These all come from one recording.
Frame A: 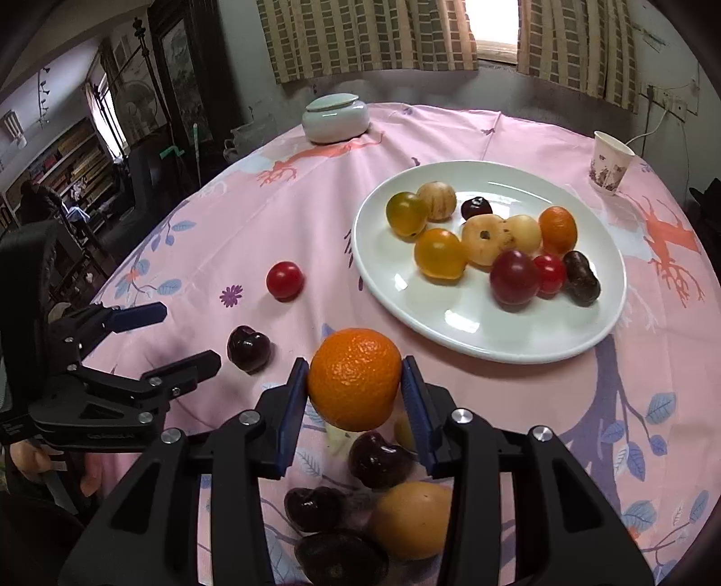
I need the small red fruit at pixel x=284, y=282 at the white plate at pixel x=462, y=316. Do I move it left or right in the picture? right
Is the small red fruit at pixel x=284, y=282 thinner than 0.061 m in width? yes
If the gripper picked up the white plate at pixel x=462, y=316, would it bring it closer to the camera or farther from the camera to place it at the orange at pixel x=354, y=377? closer
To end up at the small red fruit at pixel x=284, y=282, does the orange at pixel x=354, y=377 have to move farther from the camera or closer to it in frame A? farther
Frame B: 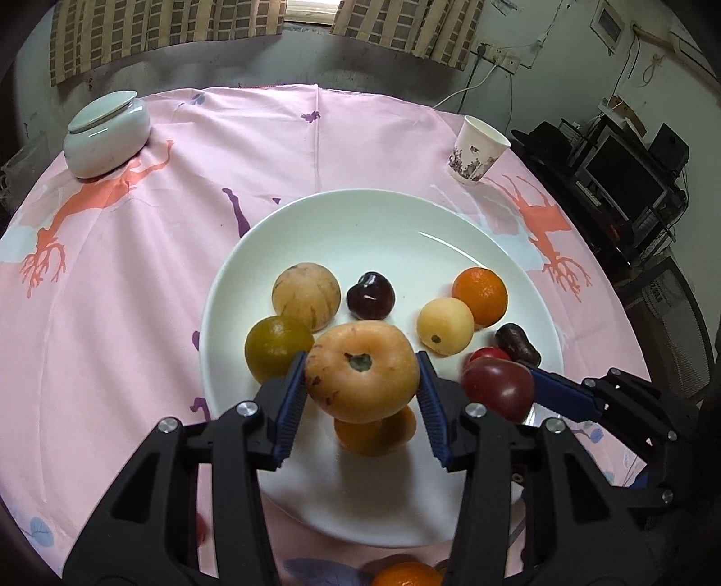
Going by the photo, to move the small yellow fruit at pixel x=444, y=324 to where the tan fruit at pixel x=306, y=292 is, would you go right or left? left
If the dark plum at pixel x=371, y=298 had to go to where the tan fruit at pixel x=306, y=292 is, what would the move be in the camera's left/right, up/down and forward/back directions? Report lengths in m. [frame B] 0.037 m to the left; 0.004 m up; 0.021 m back
